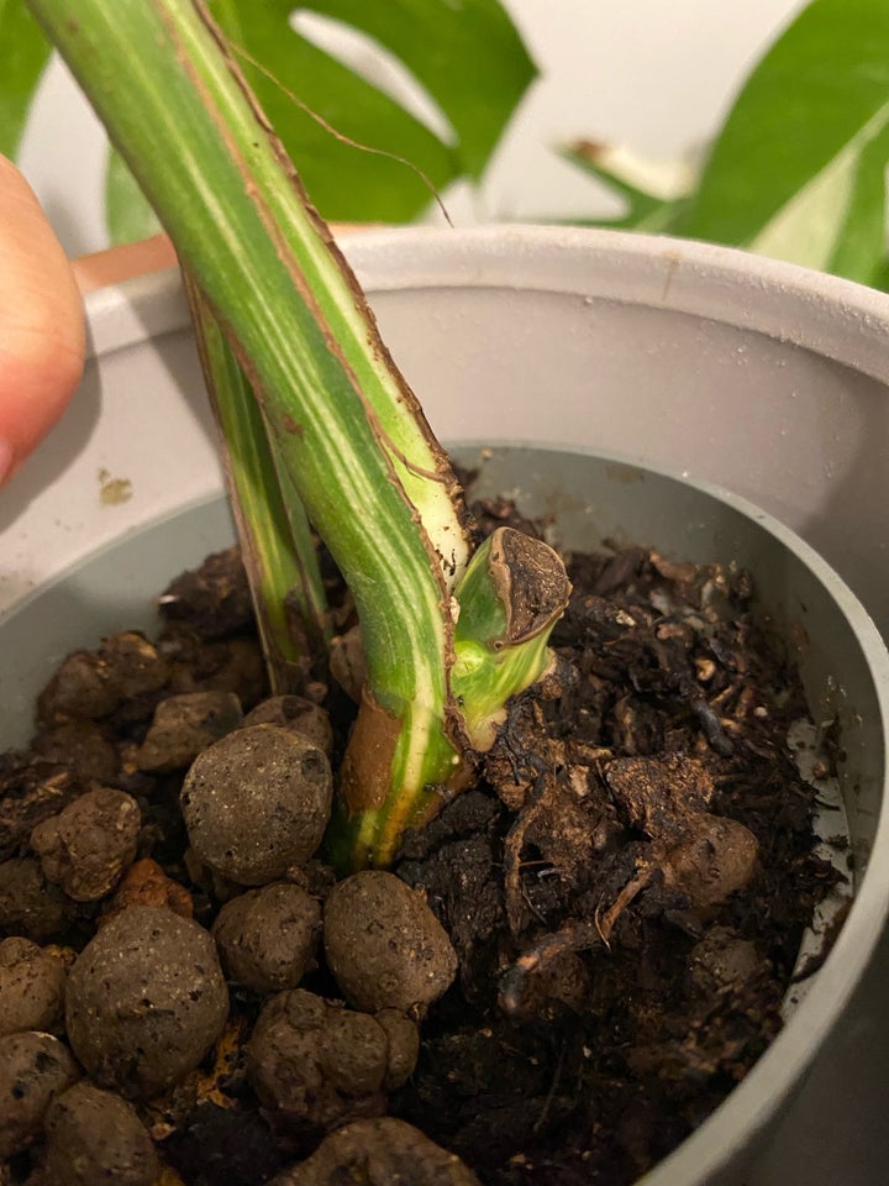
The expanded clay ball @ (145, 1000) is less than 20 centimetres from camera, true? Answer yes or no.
yes
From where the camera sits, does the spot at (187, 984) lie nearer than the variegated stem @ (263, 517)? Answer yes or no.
yes
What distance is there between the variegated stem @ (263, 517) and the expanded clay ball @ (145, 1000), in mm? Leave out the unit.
51
